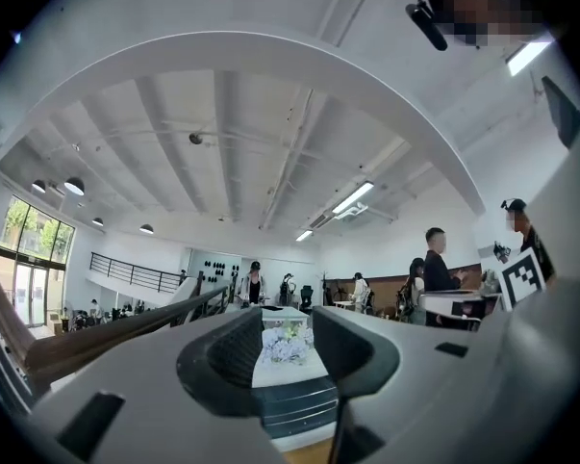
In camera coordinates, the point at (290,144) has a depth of 90 in.
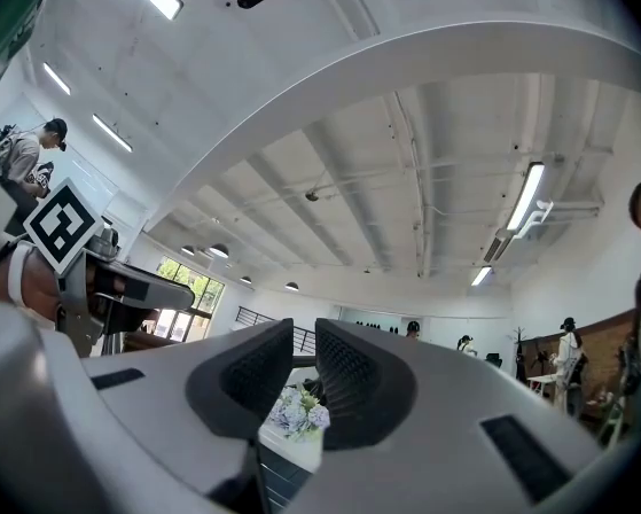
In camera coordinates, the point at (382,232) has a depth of 166 in.
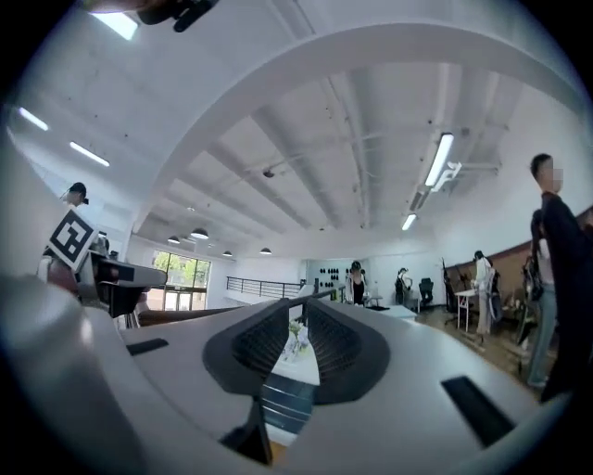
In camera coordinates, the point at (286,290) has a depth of 271 in.
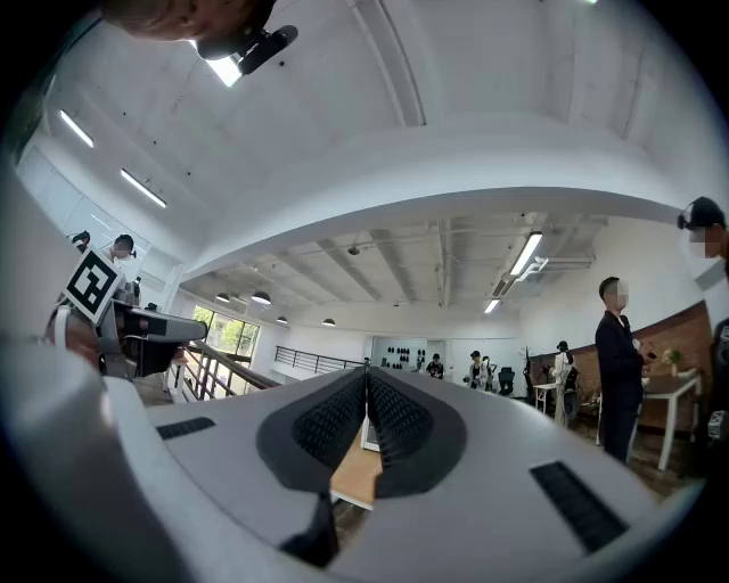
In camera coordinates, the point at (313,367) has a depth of 297 in.
